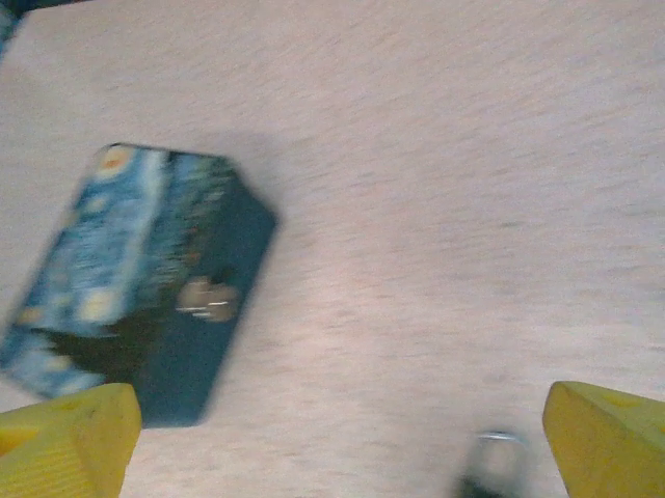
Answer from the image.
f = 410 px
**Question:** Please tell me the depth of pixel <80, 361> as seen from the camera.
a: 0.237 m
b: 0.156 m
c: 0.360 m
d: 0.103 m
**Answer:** a

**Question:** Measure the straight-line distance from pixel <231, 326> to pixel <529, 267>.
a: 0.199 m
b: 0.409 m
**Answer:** a

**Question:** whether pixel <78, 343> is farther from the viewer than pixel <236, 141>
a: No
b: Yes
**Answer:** a

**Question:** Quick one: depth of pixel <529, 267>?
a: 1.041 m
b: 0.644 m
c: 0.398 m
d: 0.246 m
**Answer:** d

